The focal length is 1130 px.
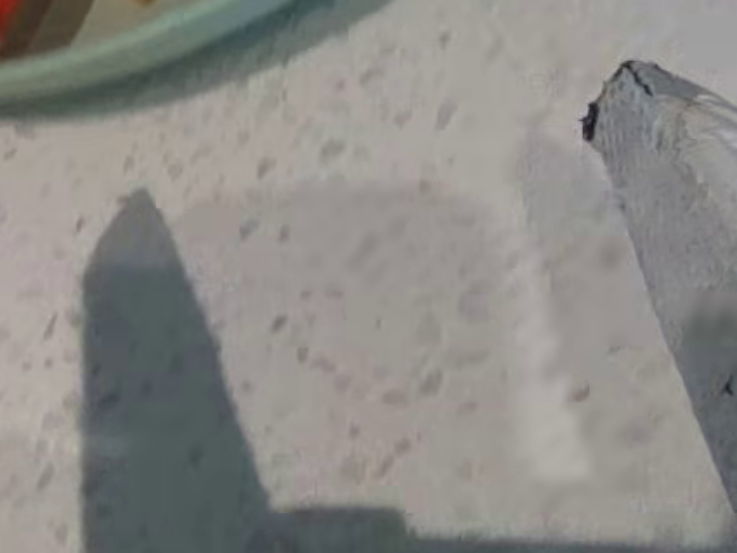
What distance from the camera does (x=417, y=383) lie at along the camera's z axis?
0.170m

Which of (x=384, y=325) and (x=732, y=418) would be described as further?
(x=384, y=325)

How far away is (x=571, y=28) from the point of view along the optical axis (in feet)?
0.614

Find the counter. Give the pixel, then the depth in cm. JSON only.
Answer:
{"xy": [351, 347], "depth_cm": 17.5}

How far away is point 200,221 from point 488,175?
0.047 meters

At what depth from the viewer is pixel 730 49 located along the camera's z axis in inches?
7.06

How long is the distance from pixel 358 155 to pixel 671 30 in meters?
0.050

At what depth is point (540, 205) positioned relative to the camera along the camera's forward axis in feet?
0.582

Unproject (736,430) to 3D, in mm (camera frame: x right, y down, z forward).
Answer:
(32, 14, 116)

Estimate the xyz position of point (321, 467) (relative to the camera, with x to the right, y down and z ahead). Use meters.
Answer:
(-0.008, 0.027, 0.168)

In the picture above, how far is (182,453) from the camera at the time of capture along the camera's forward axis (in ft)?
0.570

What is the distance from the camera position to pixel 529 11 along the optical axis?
0.190 m

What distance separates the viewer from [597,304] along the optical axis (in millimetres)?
169

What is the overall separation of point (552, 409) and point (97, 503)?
0.222ft

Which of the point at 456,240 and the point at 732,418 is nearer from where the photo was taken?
the point at 732,418

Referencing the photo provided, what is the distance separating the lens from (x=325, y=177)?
18.7cm

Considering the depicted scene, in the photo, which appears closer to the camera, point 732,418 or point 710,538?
point 732,418
